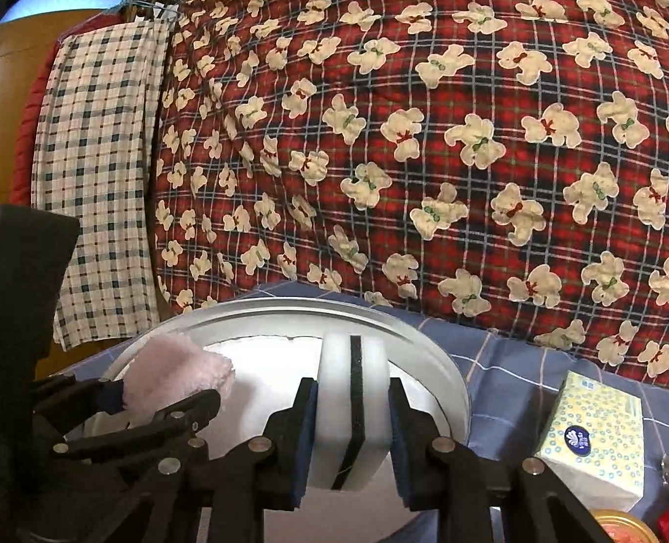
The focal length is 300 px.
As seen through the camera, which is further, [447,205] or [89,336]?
[89,336]

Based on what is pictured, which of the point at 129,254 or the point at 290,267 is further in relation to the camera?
the point at 129,254

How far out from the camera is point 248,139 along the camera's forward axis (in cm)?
52.3

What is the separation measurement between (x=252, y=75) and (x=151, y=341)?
0.54m

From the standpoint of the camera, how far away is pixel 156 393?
0.455 ft

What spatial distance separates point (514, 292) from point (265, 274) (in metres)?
0.48

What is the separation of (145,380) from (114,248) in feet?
2.50

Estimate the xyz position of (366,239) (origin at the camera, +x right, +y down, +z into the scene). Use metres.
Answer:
(0.047, -0.048, 0.450)

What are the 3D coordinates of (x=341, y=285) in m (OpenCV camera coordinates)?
(0.012, 0.025, 0.531)

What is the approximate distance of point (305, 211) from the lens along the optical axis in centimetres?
51.0

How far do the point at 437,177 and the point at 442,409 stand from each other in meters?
0.28

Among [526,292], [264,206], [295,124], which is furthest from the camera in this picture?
[264,206]

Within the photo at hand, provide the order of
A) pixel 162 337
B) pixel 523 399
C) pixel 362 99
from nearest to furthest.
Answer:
pixel 162 337
pixel 523 399
pixel 362 99

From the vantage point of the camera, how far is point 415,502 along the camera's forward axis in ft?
0.18

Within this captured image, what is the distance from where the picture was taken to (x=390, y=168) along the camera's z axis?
39.6 centimetres

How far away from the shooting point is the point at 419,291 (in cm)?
43.0

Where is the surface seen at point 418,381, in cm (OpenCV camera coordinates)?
(7.7, 10.0, 25.7)

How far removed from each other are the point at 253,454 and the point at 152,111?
0.93 m

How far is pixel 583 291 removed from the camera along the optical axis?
0.951 ft

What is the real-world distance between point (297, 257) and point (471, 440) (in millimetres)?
443

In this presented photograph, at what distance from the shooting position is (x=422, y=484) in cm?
5.8

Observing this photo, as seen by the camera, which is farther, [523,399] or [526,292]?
[526,292]

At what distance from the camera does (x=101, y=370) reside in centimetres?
25.9
